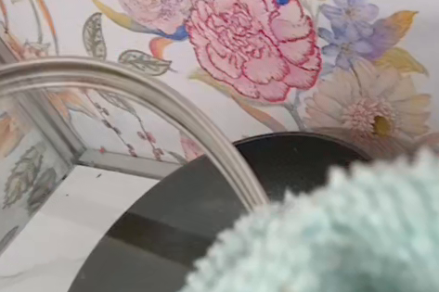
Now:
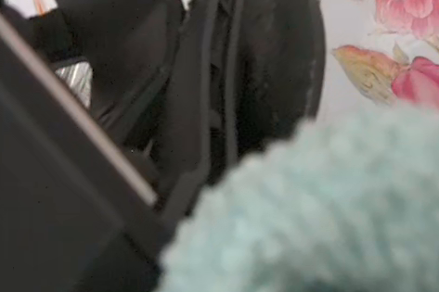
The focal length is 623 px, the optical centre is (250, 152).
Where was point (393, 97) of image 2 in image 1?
out of view
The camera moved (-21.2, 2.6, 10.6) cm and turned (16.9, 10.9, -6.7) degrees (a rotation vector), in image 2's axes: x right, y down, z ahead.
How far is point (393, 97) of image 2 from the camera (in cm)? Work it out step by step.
Match in image 1: out of view, so can't triangulate
Depth: about 42.3 cm
